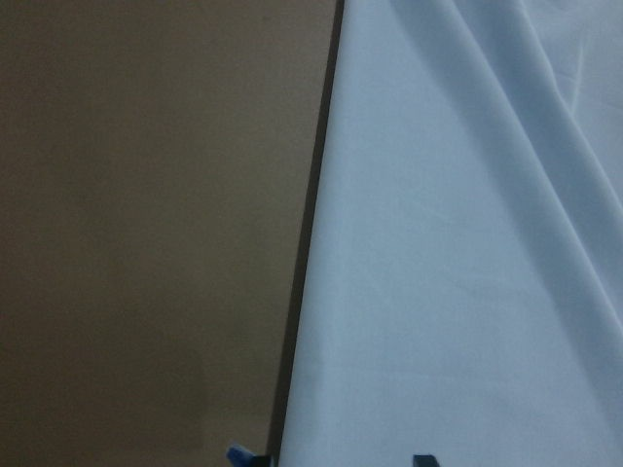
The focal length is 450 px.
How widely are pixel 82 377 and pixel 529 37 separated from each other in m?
0.329

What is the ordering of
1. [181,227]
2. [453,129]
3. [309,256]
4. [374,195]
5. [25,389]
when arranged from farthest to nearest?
[453,129] → [374,195] → [309,256] → [181,227] → [25,389]

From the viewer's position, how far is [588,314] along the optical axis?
28.8cm

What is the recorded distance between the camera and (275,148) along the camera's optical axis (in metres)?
0.214

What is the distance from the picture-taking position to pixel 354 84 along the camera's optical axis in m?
0.240

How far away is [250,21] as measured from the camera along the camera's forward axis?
0.718ft

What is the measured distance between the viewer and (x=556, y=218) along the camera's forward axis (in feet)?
0.950

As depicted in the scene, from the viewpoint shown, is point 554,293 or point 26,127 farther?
point 554,293

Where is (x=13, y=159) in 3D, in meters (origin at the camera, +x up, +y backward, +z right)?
(0.029, -0.167, -0.111)

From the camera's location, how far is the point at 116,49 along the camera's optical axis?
0.620ft

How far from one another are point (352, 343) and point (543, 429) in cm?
13.4

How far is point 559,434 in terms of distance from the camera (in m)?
0.261

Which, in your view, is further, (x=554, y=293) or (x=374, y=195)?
(x=554, y=293)

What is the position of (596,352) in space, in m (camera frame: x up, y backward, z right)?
(-0.074, -0.285, 0.180)

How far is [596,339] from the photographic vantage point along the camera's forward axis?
287mm

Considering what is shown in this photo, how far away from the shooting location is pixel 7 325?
158 millimetres

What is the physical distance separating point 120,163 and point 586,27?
1.156 feet

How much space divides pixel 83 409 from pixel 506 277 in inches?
8.80

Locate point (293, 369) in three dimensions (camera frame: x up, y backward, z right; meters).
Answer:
(-0.059, -0.200, -0.008)

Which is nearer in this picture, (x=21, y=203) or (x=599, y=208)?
(x=21, y=203)

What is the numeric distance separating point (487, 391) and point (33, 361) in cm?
21.4

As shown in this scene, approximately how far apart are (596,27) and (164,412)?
40.0cm

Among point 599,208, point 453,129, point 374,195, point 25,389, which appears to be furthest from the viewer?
point 599,208
